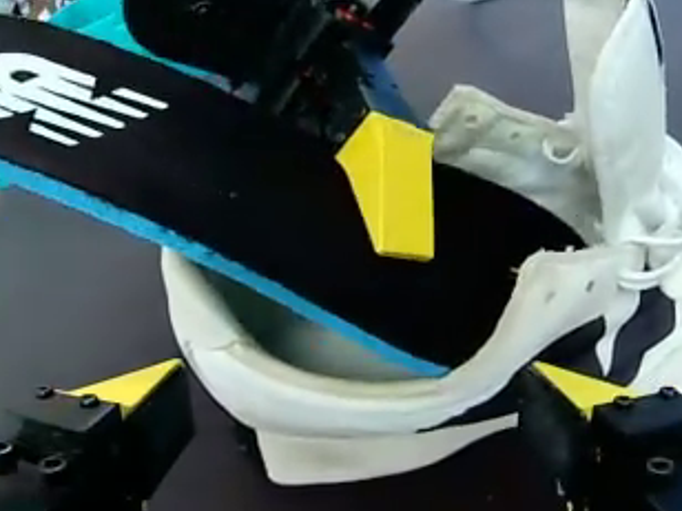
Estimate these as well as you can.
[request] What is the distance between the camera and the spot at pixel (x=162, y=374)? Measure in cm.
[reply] 9.6 cm
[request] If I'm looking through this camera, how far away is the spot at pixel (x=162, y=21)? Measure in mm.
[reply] 158 mm
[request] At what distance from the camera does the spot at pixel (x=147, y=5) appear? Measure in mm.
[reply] 152 mm
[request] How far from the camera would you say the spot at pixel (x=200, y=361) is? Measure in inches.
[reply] 5.3 in
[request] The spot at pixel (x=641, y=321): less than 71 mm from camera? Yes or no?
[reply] no
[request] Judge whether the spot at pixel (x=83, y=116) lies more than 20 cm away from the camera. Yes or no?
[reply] no
